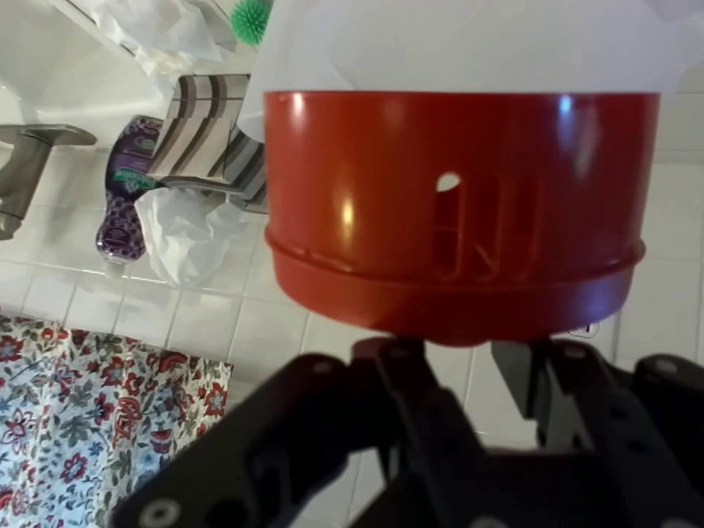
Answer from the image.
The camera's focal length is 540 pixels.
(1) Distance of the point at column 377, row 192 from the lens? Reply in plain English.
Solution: The camera sees the point at column 377, row 192 at a depth of 125 mm.
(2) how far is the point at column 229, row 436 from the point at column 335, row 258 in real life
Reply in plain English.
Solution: Going straight from the point at column 335, row 258 to the point at column 229, row 436 covers 53 mm.
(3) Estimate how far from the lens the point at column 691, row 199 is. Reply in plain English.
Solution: The camera is separated from the point at column 691, row 199 by 591 mm.
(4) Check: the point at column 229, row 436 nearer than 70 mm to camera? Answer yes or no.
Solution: no
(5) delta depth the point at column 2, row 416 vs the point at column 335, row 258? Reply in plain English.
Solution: Along the optical axis, the point at column 2, row 416 is offset behind the point at column 335, row 258 by 684 mm.
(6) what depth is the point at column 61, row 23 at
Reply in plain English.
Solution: Seen from the camera, the point at column 61, row 23 lies at a depth of 910 mm.
